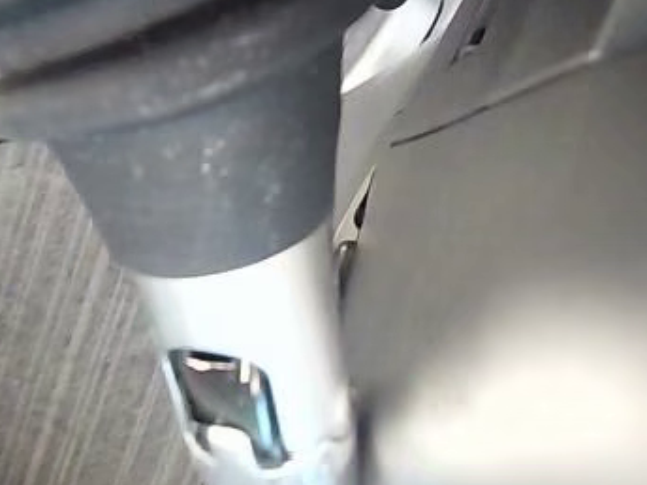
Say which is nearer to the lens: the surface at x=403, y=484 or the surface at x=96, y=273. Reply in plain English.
That would be the surface at x=403, y=484.
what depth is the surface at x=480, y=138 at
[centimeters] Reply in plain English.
Somewhere near 8.7cm.
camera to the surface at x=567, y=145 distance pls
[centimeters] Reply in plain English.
Approximately 7.3cm.
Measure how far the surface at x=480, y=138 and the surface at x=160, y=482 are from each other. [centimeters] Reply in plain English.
Just about 71.2cm.
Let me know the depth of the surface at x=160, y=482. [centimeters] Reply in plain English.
Estimated at 69.3cm.
